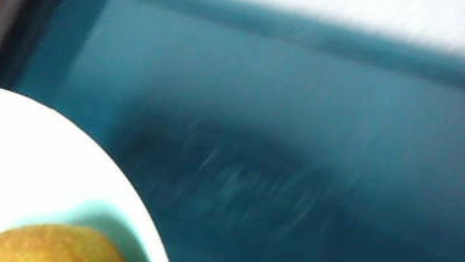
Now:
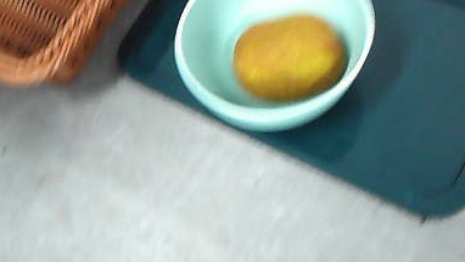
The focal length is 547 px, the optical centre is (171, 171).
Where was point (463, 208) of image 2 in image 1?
out of view
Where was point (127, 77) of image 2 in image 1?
out of view
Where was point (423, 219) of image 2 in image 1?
out of view
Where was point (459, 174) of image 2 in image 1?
out of view
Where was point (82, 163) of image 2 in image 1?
out of view
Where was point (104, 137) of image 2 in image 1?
out of view
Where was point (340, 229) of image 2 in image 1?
out of view
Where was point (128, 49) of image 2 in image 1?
out of view
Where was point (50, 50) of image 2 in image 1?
out of view
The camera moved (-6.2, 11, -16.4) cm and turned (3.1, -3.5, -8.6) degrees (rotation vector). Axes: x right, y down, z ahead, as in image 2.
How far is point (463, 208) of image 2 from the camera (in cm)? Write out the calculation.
Same point in image 1: out of view, so can't triangulate
Estimated depth ~ 33.3 cm
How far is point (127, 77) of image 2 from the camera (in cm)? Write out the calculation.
Same point in image 1: out of view, so can't triangulate
Estimated depth ~ 42.5 cm
